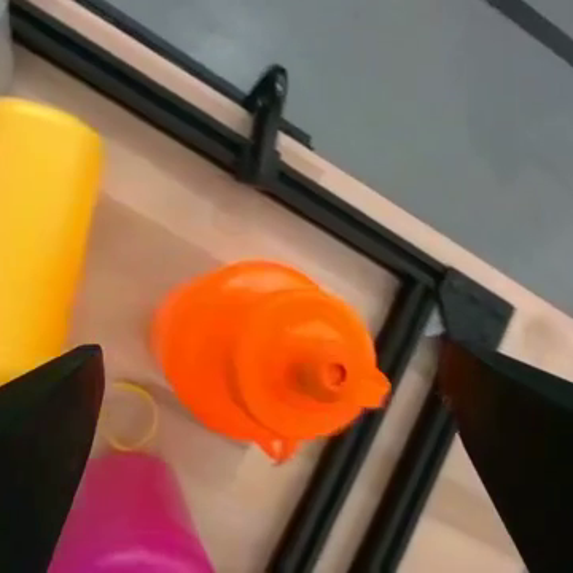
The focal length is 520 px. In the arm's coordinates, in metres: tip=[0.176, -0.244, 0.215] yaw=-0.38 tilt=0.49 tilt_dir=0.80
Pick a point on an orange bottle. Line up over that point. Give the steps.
Orange bottle: at (261, 341)
Spot straight below the gripper: (242, 360)
Offset right in the image: about 0.005 m
Offset up in the image: about 0.006 m
Image right, in the arm's axes = (cos(yaw), sin(yaw)) = (cos(-0.38), sin(-0.38)) = (0.929, -0.371)
Image up, in the arm's axes = (-sin(yaw), cos(yaw)) = (0.371, 0.929)
Move = offset right * image right + offset up * image up = 0.005 * (0.929, -0.371) + 0.006 * (0.371, 0.929) = (0.007, 0.004) m
Goal = tip + move = (0.176, -0.244) + (0.007, 0.004) = (0.183, -0.240) m
Length of the move = sqrt(0.007^2 + 0.004^2) = 0.008 m
Lined up before the move (within 0.02 m)? 0.008 < 0.02, so yes
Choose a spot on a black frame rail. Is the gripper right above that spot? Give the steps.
Black frame rail: at (435, 287)
Spot straight below the gripper: (242, 360)
Offset right in the image: about 0.168 m
Offset up in the image: about 0.039 m
Image right, in the arm's axes = (cos(yaw), sin(yaw)) = (cos(-0.38), sin(-0.38)) = (0.929, -0.371)
Image up, in the arm's axes = (-sin(yaw), cos(yaw)) = (0.371, 0.929)
Move = offset right * image right + offset up * image up = 0.168 * (0.929, -0.371) + 0.039 * (0.371, 0.929) = (0.171, -0.026) m
Goal = tip + move = (0.176, -0.244) + (0.171, -0.026) = (0.347, -0.270) m
Length of the move = sqrt(0.171^2 + (-0.026)^2) = 0.173 m
Lined up (within 0.02 m)? 0.173 >= 0.02, so no
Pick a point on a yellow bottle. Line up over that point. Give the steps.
Yellow bottle: at (10, 244)
Spot straight below the gripper: (242, 360)
Offset right in the image: about -0.090 m
Offset up in the image: about 0.049 m
Image right, in the arm's axes = (cos(yaw), sin(yaw)) = (cos(-0.38), sin(-0.38)) = (0.929, -0.371)
Image up, in the arm's axes = (-sin(yaw), cos(yaw)) = (0.371, 0.929)
Move = offset right * image right + offset up * image up = -0.090 * (0.929, -0.371) + 0.049 * (0.371, 0.929) = (-0.065, 0.079) m
Goal = tip + move = (0.176, -0.244) + (-0.065, 0.079) = (0.111, -0.165) m
Length of the move = sqrt((-0.065)^2 + 0.079^2) = 0.102 m
Lined up before the move (within 0.02 m)? 0.102 >= 0.02, so no
